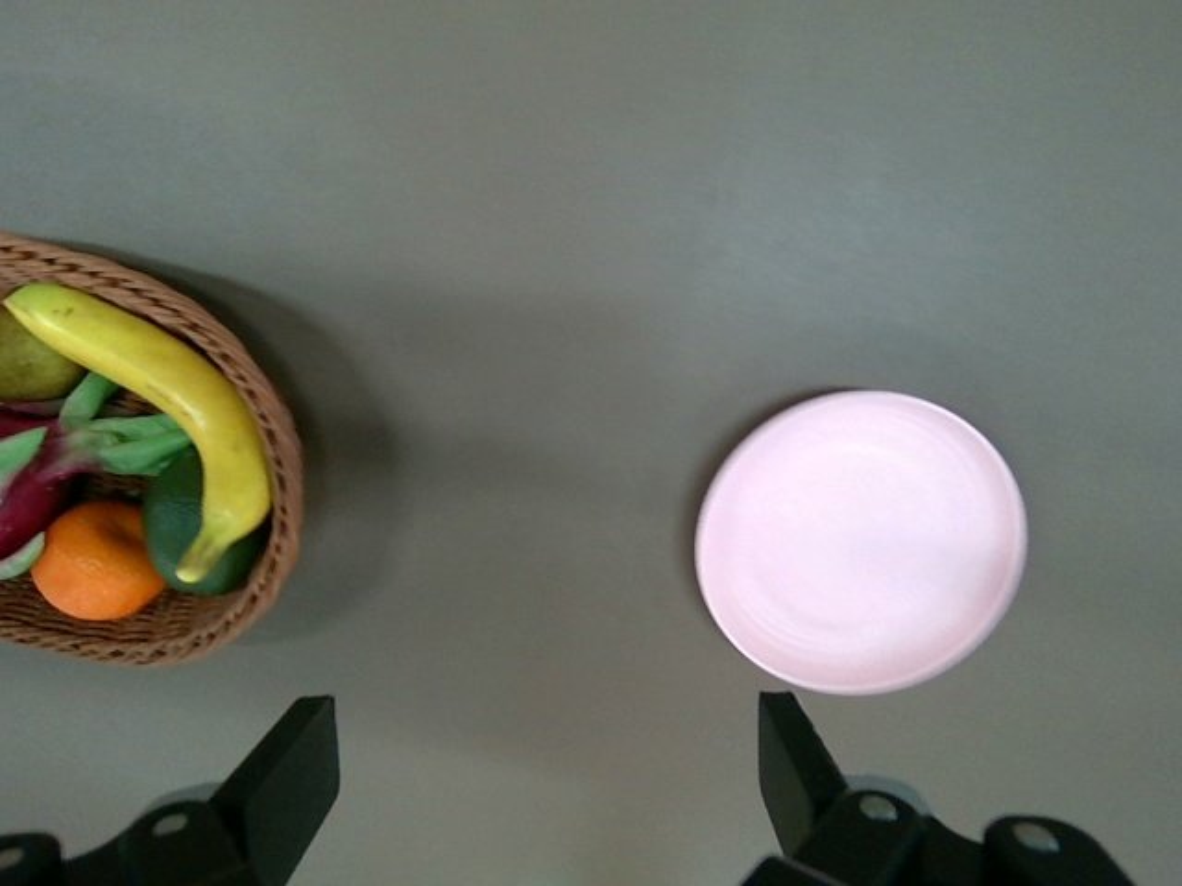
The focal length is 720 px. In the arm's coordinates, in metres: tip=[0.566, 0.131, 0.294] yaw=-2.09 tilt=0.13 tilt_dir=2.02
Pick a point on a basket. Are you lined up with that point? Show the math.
Basket: at (268, 558)
Going straight down, the gripper lands at: (608, 435)
Error right in the picture ≈ -0.195 m
Error up in the picture ≈ -0.060 m
Picture right, in the arm's axes = (cos(yaw), sin(yaw)) = (cos(-2.09), sin(-2.09)) = (-0.496, -0.868)
Picture up, in the arm's axes = (-sin(yaw), cos(yaw)) = (0.868, -0.496)
Move = error right × picture right + error up × picture up = -0.195 × (-0.496, -0.868) + (-0.060) × (0.868, -0.496) = (0.045, 0.199) m
Target = tip + move = (0.566, 0.131) + (0.045, 0.199) = (0.611, 0.330) m
Distance to move = √(0.045² + 0.199²) = 0.204 m
Lined up (within 0.02 m)? 0.204 ≥ 0.02, so no
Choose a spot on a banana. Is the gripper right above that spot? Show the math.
Banana: at (168, 397)
Going straight down, the gripper lands at: (608, 435)
Error right in the picture ≈ -0.242 m
Error up in the picture ≈ 0.035 m
Picture right, in the arm's axes = (cos(yaw), sin(yaw)) = (cos(-2.09), sin(-2.09)) = (-0.496, -0.868)
Picture up, in the arm's axes = (-sin(yaw), cos(yaw)) = (0.868, -0.496)
Move = error right × picture right + error up × picture up = -0.242 × (-0.496, -0.868) + 0.035 × (0.868, -0.496) = (0.150, 0.193) m
Target = tip + move = (0.566, 0.131) + (0.150, 0.193) = (0.716, 0.324) m
Distance to move = √(0.150² + 0.193²) = 0.244 m
Lined up (within 0.02 m)? 0.244 ≥ 0.02, so no
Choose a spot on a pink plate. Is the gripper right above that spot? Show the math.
Pink plate: at (861, 543)
Going straight down, the gripper lands at: (608, 435)
Error right in the picture ≈ 0.162 m
Error up in the picture ≈ -0.071 m
Picture right, in the arm's axes = (cos(yaw), sin(yaw)) = (cos(-2.09), sin(-2.09)) = (-0.496, -0.868)
Picture up, in the arm's axes = (-sin(yaw), cos(yaw)) = (0.868, -0.496)
Move = error right × picture right + error up × picture up = 0.162 × (-0.496, -0.868) + (-0.071) × (0.868, -0.496) = (-0.142, -0.105) m
Target = tip + move = (0.566, 0.131) + (-0.142, -0.105) = (0.424, 0.026) m
Distance to move = √((-0.142)² + (-0.105)²) = 0.177 m
Lined up (within 0.02 m)? 0.177 ≥ 0.02, so no
